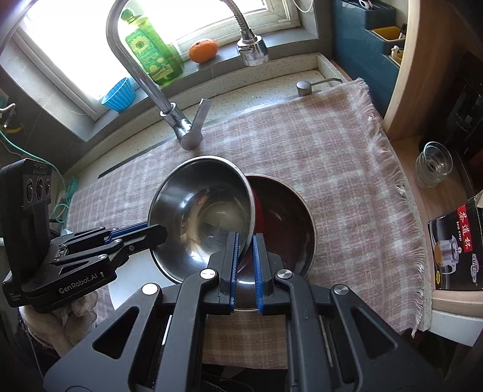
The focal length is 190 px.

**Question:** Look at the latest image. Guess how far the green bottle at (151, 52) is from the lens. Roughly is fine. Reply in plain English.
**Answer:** 30 cm.

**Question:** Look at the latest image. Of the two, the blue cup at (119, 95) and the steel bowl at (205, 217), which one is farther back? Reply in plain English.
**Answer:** The blue cup is farther.

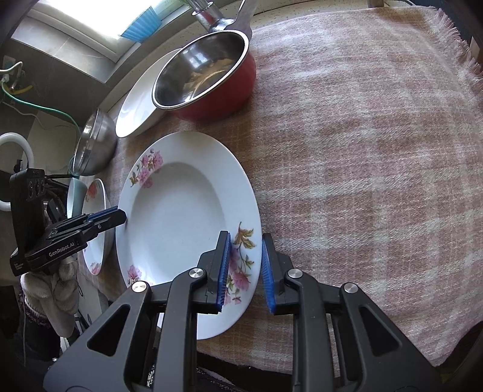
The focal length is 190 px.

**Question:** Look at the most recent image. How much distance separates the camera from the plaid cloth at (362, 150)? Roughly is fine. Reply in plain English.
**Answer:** Maybe 12 cm.

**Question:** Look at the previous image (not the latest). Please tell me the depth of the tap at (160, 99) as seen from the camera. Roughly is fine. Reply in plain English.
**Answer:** Around 28 cm.

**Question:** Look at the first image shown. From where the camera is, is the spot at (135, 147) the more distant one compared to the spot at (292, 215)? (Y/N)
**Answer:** Y

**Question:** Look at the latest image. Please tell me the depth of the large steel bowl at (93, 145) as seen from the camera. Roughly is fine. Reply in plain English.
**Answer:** Roughly 24 cm from the viewpoint.

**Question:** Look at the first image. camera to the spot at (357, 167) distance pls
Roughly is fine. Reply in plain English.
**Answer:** I'd estimate 24 cm.

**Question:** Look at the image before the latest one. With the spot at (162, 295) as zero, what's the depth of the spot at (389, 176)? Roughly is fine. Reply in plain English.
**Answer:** The spot at (389, 176) is farther by 14 cm.

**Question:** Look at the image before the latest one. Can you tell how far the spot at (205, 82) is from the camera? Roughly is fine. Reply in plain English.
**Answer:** Its depth is about 40 cm.

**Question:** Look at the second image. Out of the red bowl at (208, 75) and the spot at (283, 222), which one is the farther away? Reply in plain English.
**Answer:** The farther one is the red bowl at (208, 75).

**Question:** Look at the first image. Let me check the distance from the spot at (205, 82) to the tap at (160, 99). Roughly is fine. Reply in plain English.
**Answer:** Roughly 18 cm in a straight line.

